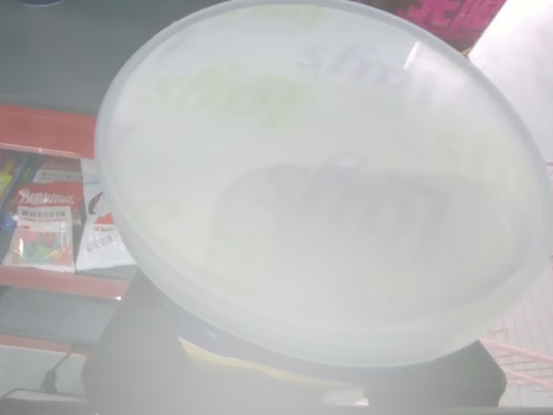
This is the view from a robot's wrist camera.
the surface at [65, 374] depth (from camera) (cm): 95.9
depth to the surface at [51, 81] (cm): 32.1
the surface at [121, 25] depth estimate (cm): 38.3
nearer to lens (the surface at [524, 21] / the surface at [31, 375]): surface at [31, 375]
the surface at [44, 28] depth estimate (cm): 36.3
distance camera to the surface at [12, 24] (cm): 35.9
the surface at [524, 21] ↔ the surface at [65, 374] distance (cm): 295.6
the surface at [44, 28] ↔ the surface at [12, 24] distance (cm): 3.3
